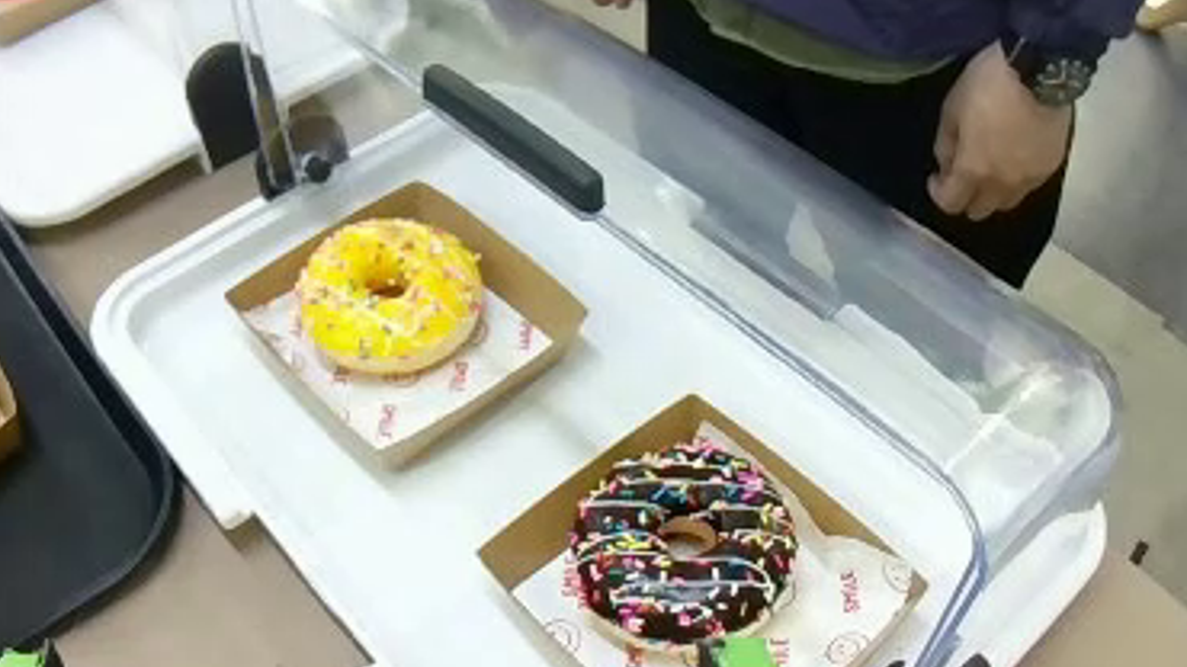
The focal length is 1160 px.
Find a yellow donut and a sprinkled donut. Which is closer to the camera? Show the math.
Yellow donut: pixel (386, 293), depth ≈ 58.8 cm
Sprinkled donut: pixel (688, 537), depth ≈ 45.8 cm
Depths: 45.8 < 58.8
Closer: sprinkled donut
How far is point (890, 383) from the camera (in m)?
0.337
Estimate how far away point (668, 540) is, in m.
0.458
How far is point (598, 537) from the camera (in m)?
0.465
